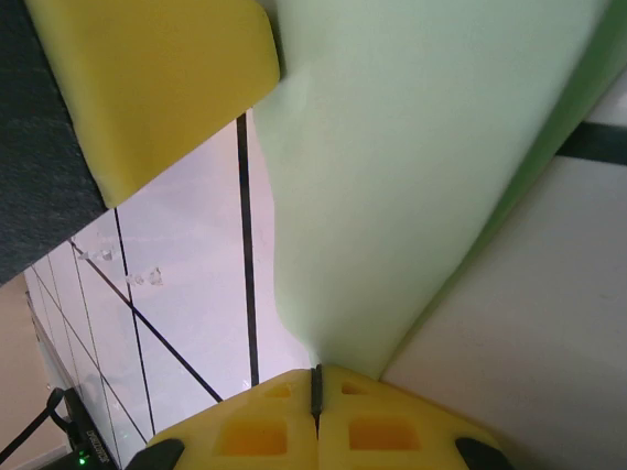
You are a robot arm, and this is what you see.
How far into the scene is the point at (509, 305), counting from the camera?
2 inches
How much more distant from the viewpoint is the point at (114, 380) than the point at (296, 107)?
8 inches
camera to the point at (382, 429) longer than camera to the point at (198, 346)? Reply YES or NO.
NO
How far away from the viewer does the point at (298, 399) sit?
3 inches
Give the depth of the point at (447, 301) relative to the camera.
3 inches
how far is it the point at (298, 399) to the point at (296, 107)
2 inches
